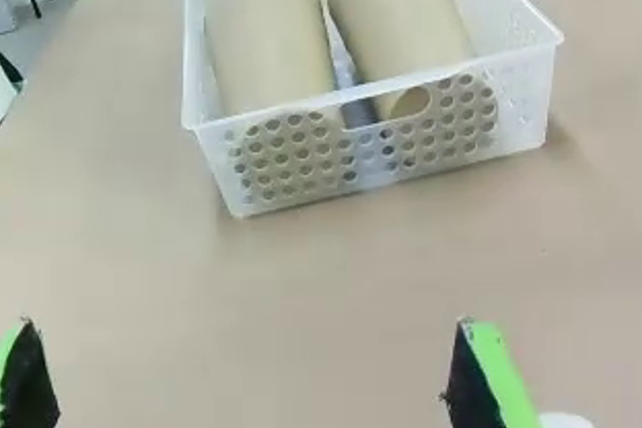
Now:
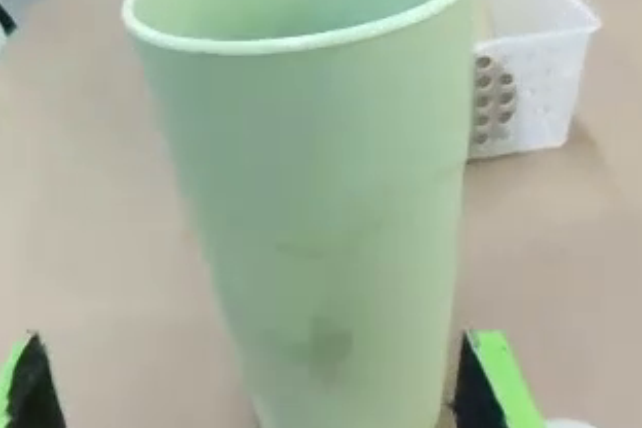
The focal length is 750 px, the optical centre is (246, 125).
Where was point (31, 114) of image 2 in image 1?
[59, 158]
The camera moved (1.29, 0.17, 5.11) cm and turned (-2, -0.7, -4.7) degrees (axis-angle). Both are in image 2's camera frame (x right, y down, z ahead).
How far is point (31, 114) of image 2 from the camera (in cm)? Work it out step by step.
Match in image 1: (59, 158)
Lens distortion: small
Without the rotation = (59, 158) rotated by (2, 0.7, 4.7) degrees = (68, 117)
Disparity in x = 68 − 31 = 37 px
Pixels from centre = 68 − 246 = -178 px
Depth = (focal length × move right − pixels from centre × move ahead) / disparity = (750 × 1.29 − (-178) × 5.11) / 37 = (967.5 − (-909.58)) / 37 = 1877.08 / 37 = 50.7 cm
